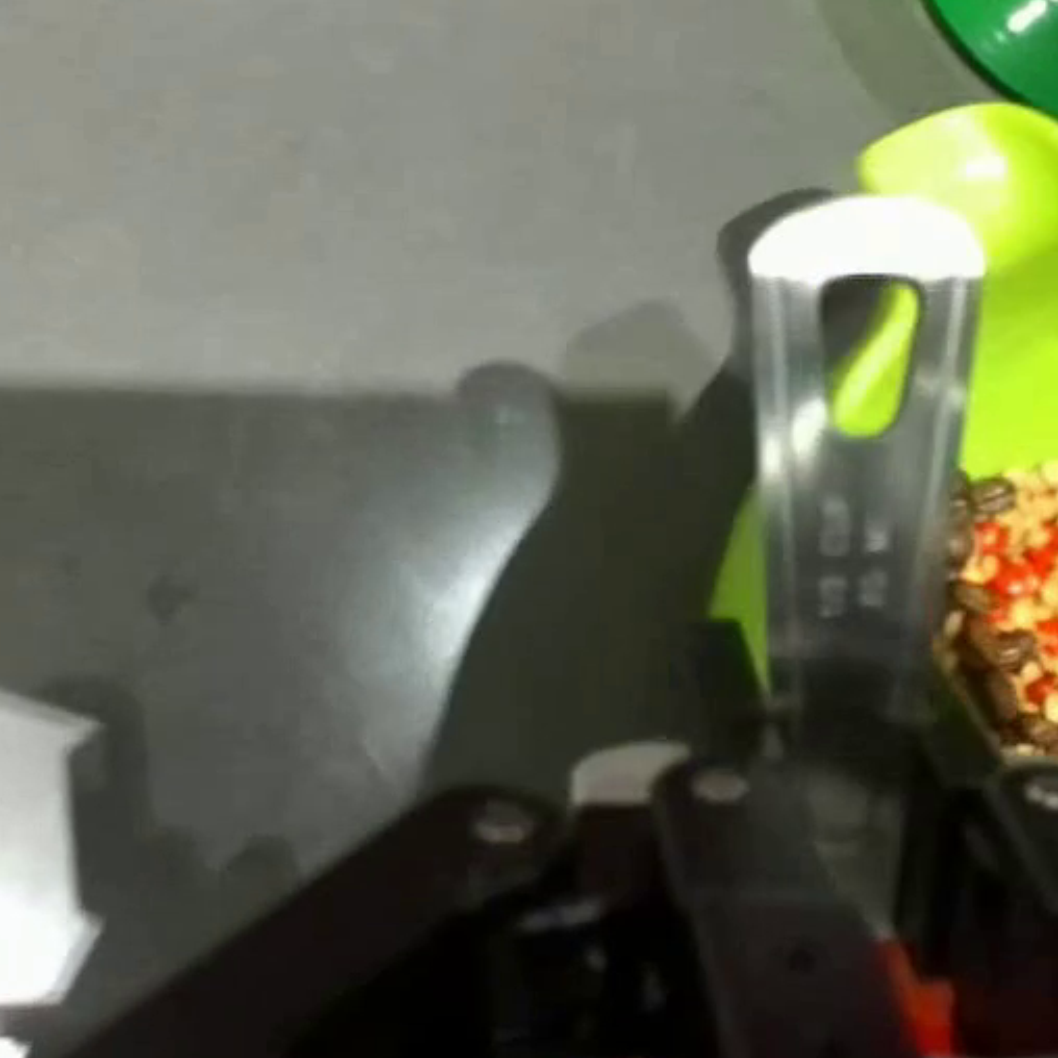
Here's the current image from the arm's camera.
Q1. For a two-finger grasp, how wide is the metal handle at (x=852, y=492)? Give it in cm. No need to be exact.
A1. The metal handle at (x=852, y=492): about 2 cm.

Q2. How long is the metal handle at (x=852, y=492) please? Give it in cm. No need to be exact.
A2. Roughly 5 cm at its longest.

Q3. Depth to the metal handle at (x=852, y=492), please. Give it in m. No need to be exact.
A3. Roughly 0.14 m from the viewpoint.

